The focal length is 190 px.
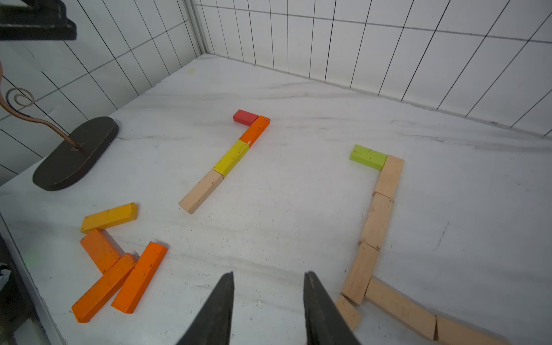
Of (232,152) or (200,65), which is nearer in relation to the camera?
(232,152)

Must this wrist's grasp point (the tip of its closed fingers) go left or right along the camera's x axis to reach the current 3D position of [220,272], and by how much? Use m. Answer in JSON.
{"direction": "left", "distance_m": 0.072}

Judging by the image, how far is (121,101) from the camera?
2.034 ft

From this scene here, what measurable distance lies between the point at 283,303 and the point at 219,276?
9.8cm

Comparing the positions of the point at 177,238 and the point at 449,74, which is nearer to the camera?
the point at 177,238

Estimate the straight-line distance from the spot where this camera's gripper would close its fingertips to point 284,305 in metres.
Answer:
0.203

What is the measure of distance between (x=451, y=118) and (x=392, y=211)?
277 mm

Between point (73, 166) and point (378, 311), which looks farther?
point (73, 166)

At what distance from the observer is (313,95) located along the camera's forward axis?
1.708 feet

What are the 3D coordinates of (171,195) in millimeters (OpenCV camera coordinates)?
(-191, 44, 382)

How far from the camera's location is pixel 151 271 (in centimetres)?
29.4

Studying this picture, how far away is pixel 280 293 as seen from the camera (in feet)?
0.882

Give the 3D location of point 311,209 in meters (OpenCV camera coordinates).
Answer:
(0.075, 0.061, 0.336)

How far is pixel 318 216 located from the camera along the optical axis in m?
0.327

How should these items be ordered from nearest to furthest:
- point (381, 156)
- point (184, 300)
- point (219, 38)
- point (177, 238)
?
point (184, 300) < point (177, 238) < point (381, 156) < point (219, 38)

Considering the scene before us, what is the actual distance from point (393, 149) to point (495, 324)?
266mm

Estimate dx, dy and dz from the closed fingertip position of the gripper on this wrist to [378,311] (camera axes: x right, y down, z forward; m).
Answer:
(0.140, 0.116, 0.151)

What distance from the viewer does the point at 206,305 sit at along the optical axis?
0.073 meters

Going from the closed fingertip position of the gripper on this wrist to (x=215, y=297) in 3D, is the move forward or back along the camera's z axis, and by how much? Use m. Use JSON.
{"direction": "back", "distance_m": 0.019}

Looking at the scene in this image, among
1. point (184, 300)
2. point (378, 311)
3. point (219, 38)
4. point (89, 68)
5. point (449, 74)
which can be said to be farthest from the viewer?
point (219, 38)

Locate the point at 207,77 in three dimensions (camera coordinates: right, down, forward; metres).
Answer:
(-0.200, -0.288, 0.636)

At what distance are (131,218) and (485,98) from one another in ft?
2.399

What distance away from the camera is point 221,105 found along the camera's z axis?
537 mm

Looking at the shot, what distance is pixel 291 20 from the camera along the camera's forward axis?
520 millimetres

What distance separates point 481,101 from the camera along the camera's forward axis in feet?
1.322

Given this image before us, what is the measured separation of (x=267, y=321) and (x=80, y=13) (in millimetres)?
752

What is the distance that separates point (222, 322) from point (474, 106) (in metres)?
0.604
